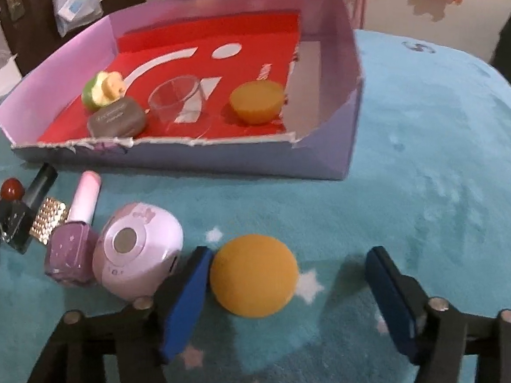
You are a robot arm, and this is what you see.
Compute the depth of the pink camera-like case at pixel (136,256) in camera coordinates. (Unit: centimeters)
10.3 cm
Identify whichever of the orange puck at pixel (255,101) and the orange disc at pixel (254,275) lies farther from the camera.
the orange puck
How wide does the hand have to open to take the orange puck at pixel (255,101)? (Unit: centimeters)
3.8 cm
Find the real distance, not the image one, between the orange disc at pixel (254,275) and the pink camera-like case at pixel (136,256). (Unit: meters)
0.054 m
